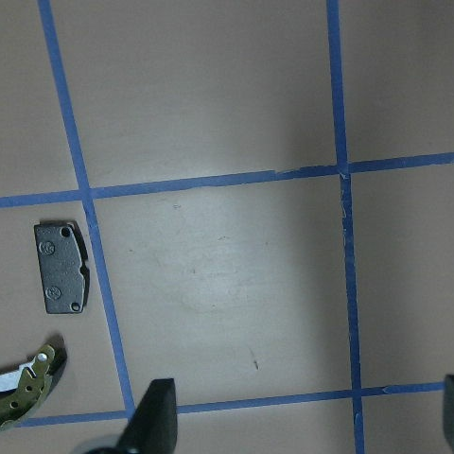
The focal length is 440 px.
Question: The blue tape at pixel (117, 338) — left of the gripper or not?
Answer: yes

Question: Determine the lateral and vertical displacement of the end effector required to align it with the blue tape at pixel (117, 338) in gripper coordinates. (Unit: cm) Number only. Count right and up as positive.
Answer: -17.2, -8.6

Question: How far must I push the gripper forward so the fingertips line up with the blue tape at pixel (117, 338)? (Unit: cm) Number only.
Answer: 27.6

